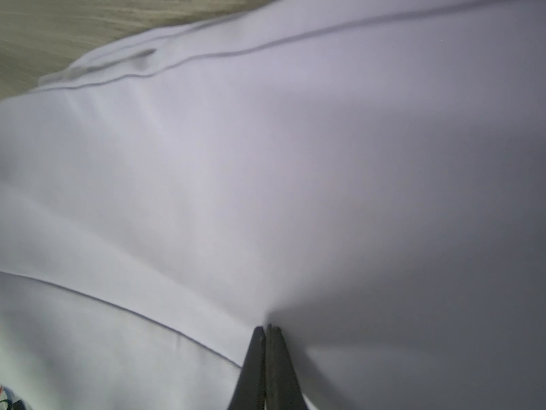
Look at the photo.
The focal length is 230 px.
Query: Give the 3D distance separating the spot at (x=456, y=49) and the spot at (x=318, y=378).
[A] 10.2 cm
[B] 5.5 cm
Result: [A]
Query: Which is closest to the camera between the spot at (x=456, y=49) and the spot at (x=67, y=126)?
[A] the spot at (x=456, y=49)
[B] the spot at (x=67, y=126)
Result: [A]
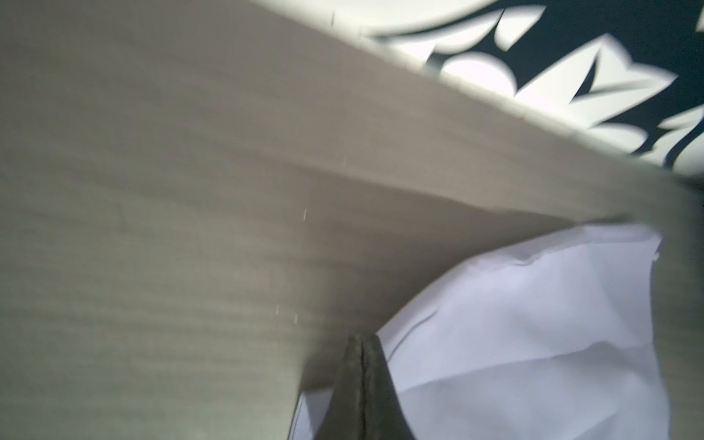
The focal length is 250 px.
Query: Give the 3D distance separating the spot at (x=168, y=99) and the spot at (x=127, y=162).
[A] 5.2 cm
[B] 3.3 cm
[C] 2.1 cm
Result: [A]
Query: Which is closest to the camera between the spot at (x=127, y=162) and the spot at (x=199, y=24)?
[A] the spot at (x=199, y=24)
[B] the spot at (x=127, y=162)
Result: [B]
